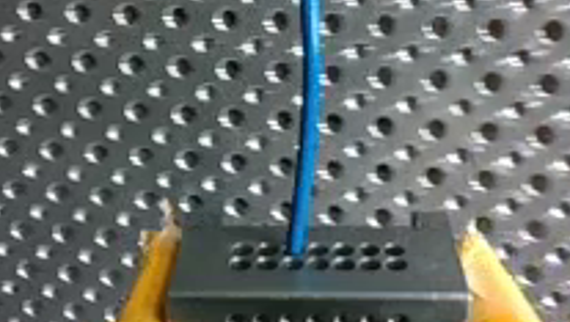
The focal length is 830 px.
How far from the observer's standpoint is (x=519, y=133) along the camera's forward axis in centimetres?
31.0

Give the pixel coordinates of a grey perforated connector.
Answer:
[320, 268]

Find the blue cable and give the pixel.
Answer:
(312,23)

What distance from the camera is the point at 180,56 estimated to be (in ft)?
1.069

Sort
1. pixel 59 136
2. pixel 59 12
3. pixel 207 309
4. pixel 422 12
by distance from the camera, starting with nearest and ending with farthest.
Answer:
1. pixel 207 309
2. pixel 422 12
3. pixel 59 12
4. pixel 59 136

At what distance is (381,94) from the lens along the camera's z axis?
315 mm

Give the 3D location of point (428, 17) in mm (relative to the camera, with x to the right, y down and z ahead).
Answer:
(52, -52, 300)

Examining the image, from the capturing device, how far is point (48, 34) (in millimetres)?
334

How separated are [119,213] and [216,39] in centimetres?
9.2

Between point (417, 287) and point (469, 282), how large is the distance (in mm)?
15

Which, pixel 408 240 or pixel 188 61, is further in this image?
pixel 188 61

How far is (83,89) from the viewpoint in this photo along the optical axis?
1.116ft

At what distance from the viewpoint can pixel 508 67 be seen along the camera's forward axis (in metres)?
0.302

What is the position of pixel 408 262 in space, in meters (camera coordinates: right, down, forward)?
(0.019, 0.015, 0.126)

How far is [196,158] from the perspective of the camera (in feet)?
1.137

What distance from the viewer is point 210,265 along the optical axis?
0.415ft

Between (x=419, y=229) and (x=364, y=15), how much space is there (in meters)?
0.183

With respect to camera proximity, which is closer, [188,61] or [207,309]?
[207,309]
